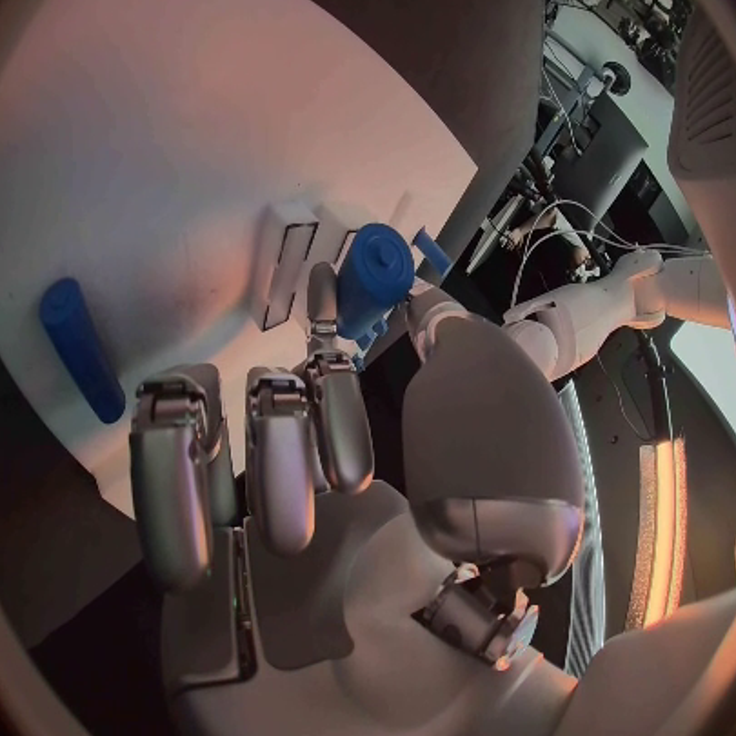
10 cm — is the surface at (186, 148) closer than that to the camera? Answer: yes
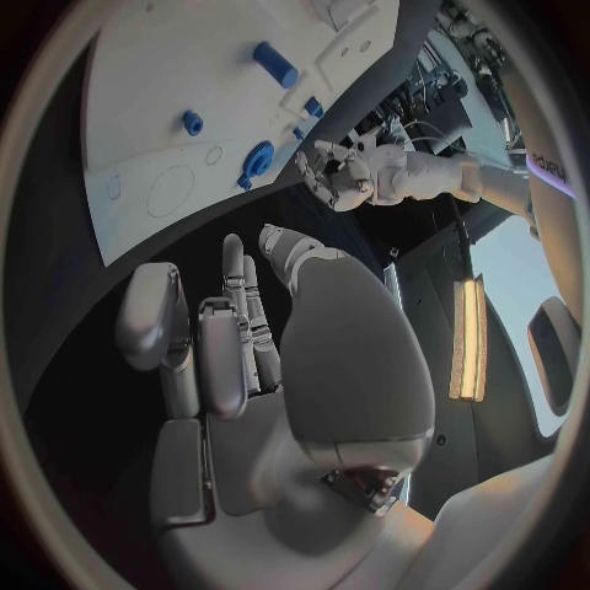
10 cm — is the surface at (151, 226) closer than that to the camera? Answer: no
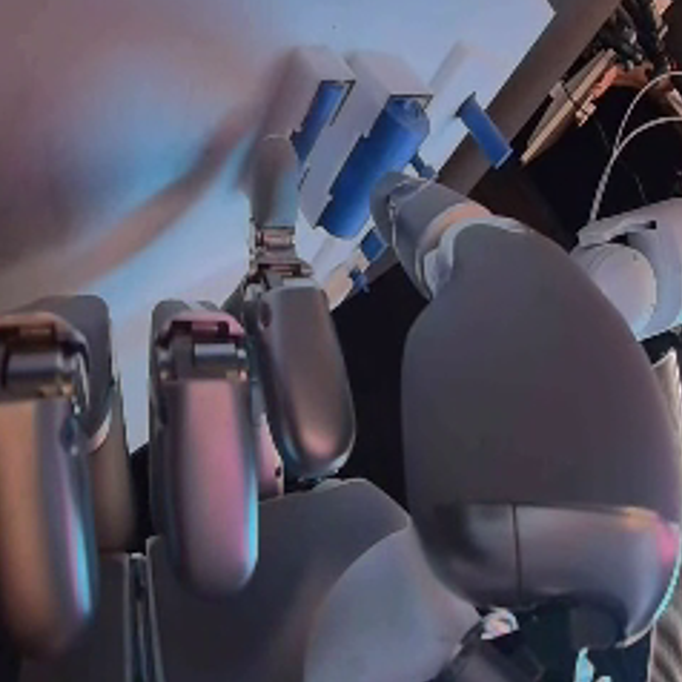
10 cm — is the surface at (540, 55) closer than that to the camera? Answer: no
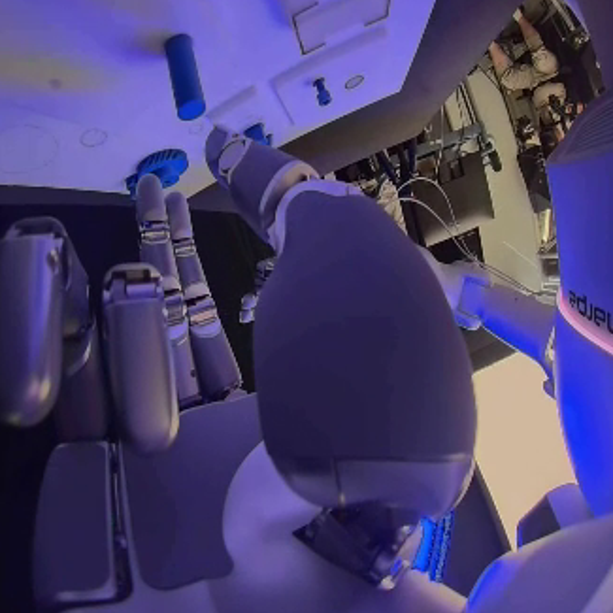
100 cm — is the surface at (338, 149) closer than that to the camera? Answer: yes
